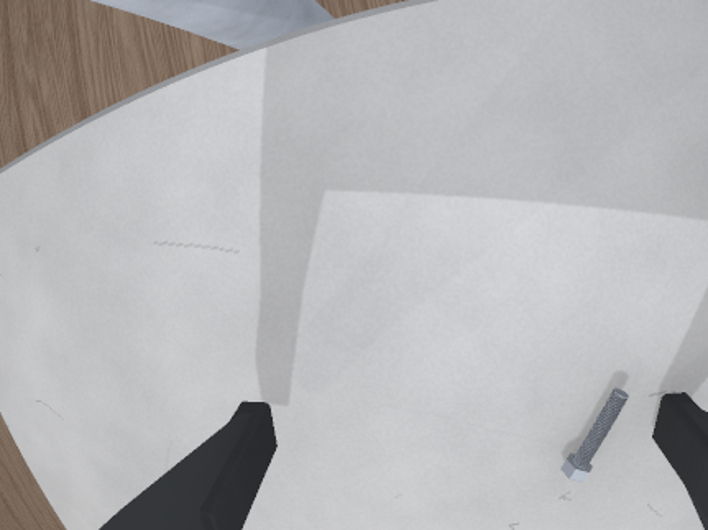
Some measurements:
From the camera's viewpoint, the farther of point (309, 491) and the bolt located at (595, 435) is point (309, 491).
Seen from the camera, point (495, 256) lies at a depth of 9.0 cm.
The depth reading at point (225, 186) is 9.8 cm.
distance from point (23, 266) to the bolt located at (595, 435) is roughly 15.2 cm
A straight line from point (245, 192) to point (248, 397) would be 4.7 cm long.
